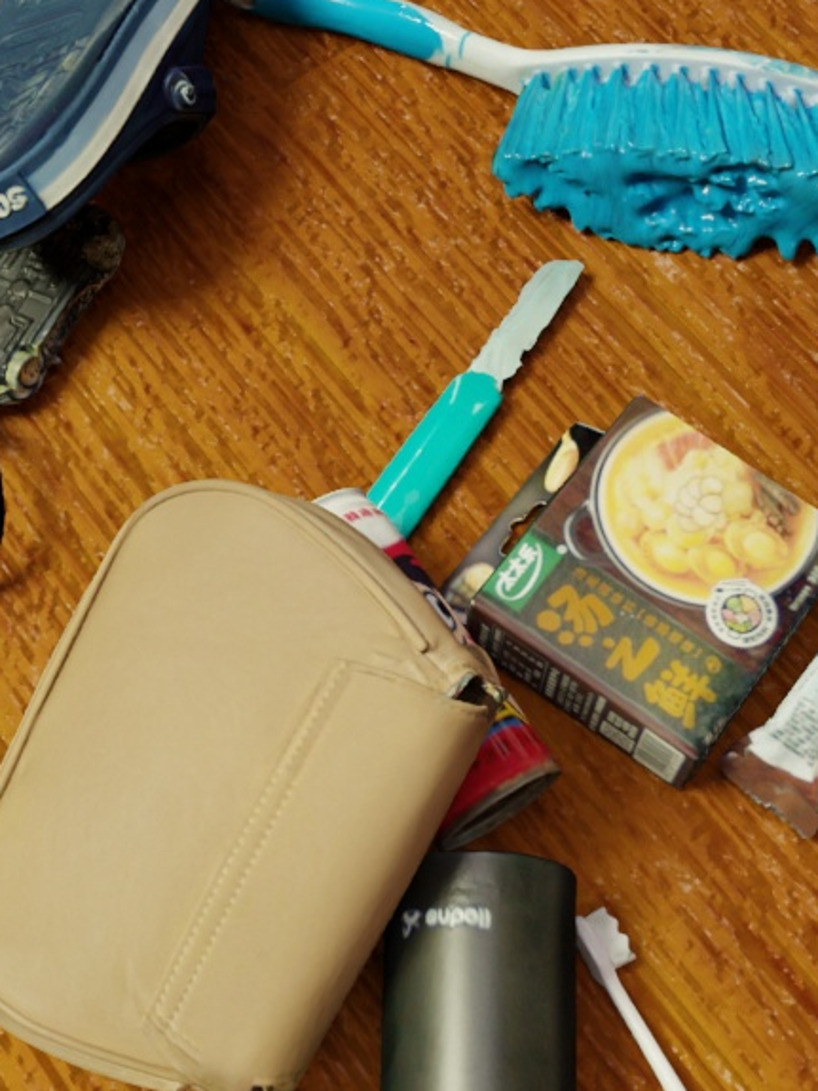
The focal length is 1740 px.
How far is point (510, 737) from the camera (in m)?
0.623
